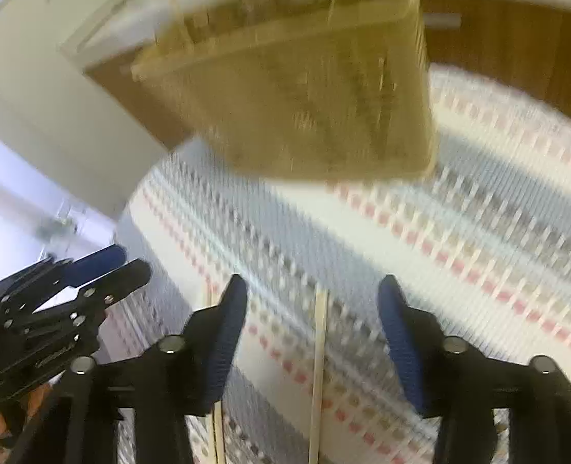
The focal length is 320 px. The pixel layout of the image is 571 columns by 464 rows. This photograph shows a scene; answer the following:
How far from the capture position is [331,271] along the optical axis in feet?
0.736

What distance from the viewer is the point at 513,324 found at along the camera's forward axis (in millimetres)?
155

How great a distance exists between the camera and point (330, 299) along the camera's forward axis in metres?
0.217

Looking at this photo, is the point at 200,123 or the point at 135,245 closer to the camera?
the point at 200,123

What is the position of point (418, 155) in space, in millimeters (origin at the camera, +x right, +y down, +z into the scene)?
(91, -52, 198)

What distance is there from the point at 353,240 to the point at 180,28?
0.700 ft

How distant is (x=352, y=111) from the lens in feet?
0.558

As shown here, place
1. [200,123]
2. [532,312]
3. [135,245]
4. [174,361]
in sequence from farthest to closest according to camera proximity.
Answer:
[135,245], [200,123], [532,312], [174,361]

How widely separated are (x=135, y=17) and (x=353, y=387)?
0.571 metres

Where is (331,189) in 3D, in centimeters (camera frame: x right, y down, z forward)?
(3.7, -3.4, 25.0)

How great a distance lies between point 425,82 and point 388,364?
0.562ft

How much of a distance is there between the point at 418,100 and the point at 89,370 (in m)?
0.187

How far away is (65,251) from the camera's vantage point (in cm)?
92.9

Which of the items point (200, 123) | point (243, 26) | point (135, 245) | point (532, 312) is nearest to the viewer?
point (532, 312)

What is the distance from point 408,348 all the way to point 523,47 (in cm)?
37.5

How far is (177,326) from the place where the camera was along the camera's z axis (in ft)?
0.871

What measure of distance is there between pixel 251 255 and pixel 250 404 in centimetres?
11.9

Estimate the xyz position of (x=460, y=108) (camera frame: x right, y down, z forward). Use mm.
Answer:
(146, -103, 224)

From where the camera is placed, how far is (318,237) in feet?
0.784

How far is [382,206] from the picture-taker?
226mm

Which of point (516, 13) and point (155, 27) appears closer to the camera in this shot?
point (516, 13)

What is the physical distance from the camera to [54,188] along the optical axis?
0.613 metres

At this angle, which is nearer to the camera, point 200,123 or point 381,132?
point 381,132
